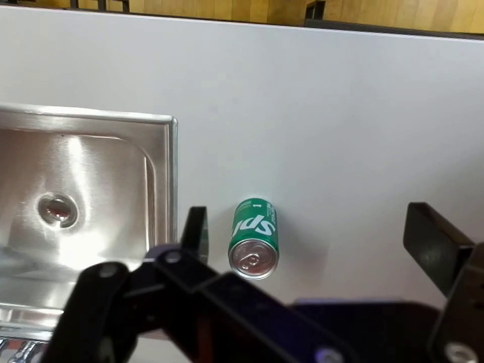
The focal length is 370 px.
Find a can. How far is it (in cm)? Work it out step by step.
Pixel: (255, 237)
Edges: (231, 238), (278, 238)
Apparent span = 278 − 231 = 47 px
True span ≈ 5.7 cm
Depth = focal length × true span ÷ apparent span = 370 × 5.7 ÷ 47 = 44.9 cm
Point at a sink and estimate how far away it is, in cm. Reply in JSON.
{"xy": [112, 166], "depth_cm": 53.6}
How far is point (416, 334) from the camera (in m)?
0.086
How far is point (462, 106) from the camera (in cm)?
43.1
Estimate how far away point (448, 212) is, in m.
0.480
